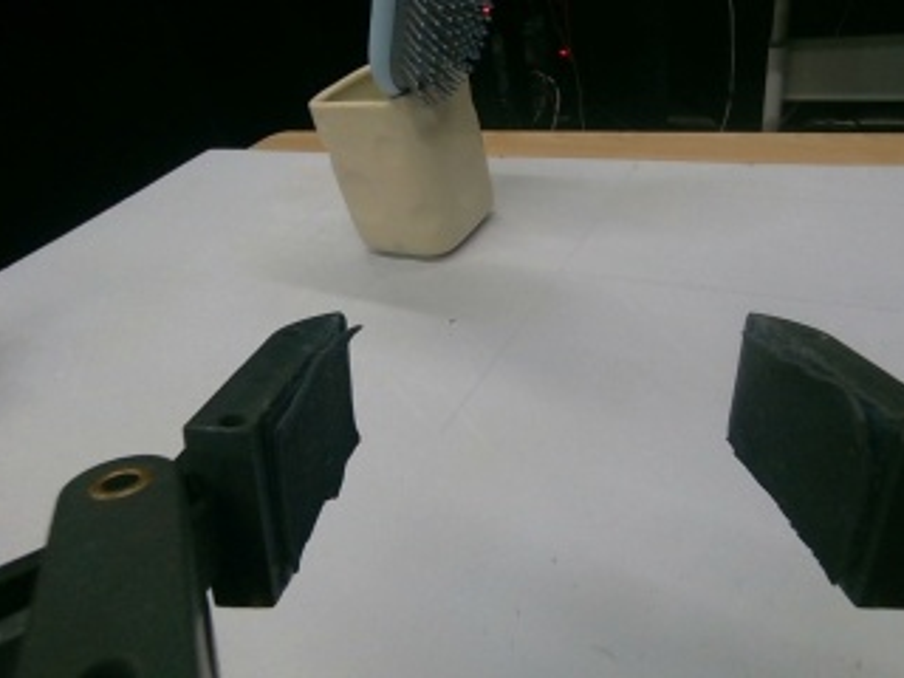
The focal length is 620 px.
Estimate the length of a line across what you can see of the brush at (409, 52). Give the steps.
True size: about 5.8 cm
Opposite edges: (371, 52), (478, 52)
Apparent size = 478 - 371 = 107 px
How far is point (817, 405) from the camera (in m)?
0.079
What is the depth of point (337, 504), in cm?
26.3
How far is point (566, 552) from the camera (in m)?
0.224
